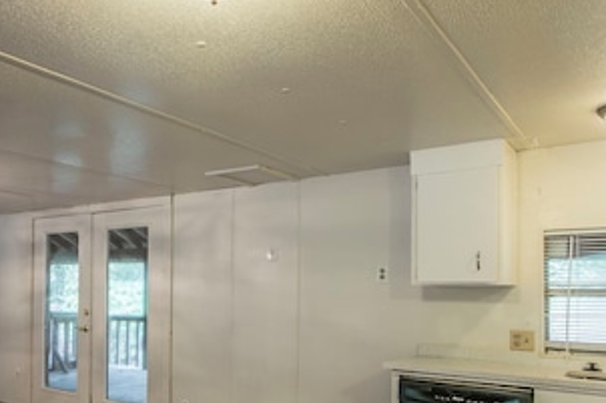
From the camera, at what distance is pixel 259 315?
4815mm

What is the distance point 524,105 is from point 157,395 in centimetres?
392

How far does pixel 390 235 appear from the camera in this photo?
14.6 ft

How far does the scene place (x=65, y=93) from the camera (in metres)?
2.64

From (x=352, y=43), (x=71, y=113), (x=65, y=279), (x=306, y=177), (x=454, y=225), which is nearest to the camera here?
(x=352, y=43)

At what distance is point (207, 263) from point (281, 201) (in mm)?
931

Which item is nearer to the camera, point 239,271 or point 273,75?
point 273,75

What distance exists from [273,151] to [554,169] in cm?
176

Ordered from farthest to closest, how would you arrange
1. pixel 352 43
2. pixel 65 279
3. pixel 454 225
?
pixel 65 279, pixel 454 225, pixel 352 43

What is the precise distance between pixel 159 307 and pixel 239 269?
992 millimetres

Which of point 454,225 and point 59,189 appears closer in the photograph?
point 454,225

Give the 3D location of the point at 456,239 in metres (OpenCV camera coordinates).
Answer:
(0.92, 0.26, 3.84)

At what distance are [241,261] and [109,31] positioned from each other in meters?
3.15

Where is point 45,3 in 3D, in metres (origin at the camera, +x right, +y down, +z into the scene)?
(-0.87, -0.67, 1.83)

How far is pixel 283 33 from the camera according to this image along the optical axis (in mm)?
2194

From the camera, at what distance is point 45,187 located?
4.87 m

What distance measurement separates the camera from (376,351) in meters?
4.33

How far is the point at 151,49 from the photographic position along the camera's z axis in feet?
7.33

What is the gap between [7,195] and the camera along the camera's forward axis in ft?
17.1

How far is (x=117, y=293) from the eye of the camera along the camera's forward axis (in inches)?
221

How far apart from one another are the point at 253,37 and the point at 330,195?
2.59 meters

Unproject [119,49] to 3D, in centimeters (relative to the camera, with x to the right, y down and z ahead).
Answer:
(-74, -61, 221)

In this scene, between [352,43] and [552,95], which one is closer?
[352,43]
